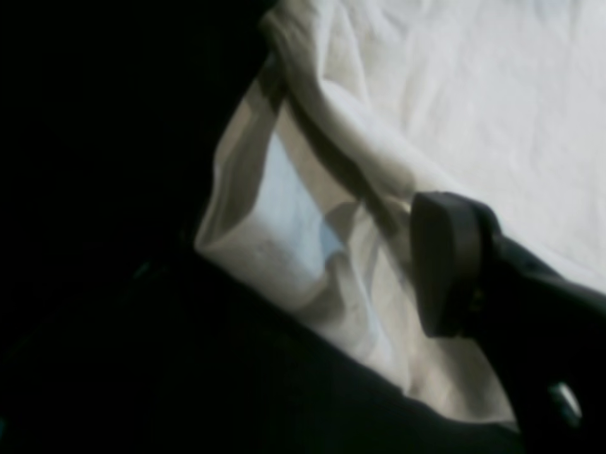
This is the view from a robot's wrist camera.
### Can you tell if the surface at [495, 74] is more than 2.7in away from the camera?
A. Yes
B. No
A

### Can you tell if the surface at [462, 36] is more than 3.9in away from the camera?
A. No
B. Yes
B

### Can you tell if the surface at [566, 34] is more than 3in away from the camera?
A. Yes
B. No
A

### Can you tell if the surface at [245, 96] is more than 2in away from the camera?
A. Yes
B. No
A

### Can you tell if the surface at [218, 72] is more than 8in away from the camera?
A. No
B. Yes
A

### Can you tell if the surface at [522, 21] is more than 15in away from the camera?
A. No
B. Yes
A

